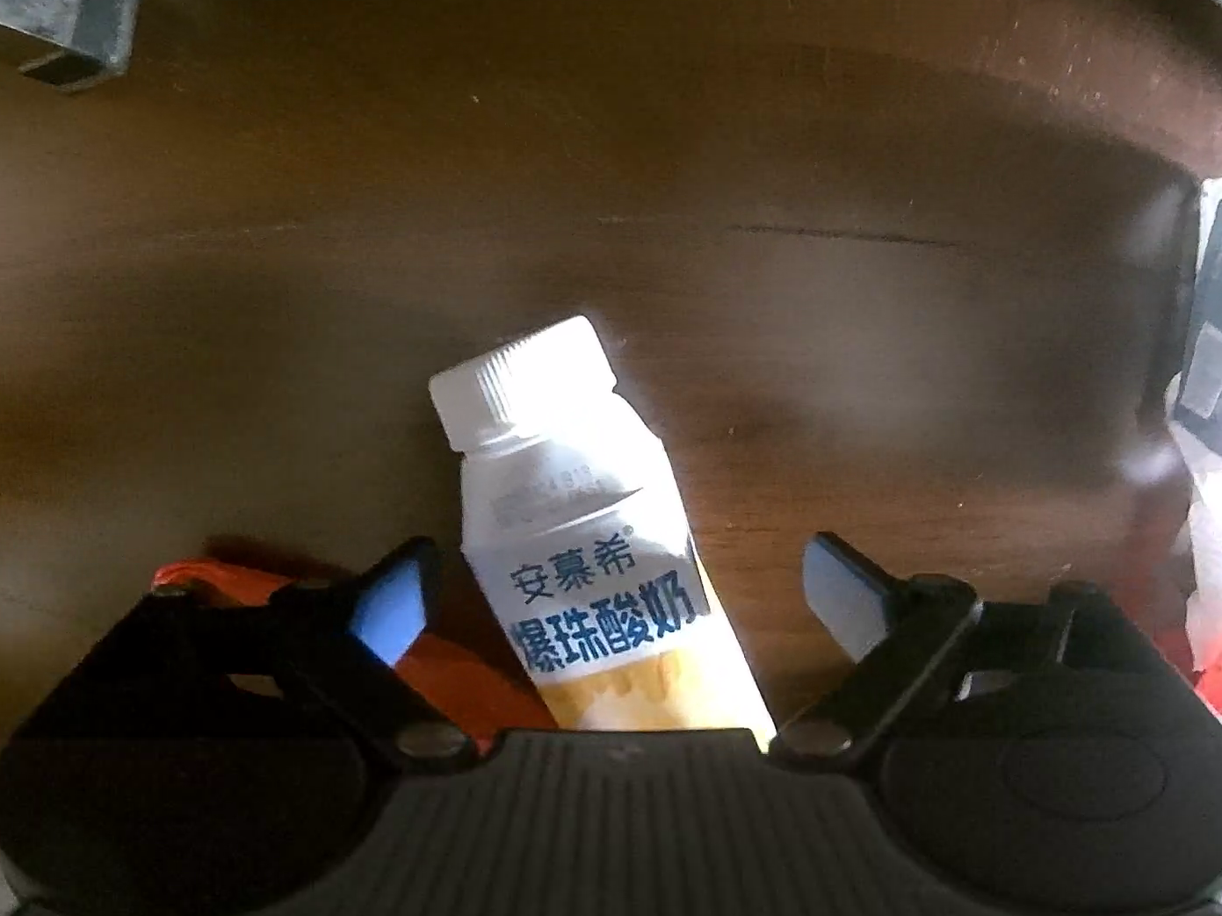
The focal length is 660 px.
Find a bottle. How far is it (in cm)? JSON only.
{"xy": [575, 531], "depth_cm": 12.9}
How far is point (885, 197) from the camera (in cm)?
17.1
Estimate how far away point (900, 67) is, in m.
0.164
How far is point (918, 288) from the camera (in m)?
0.176
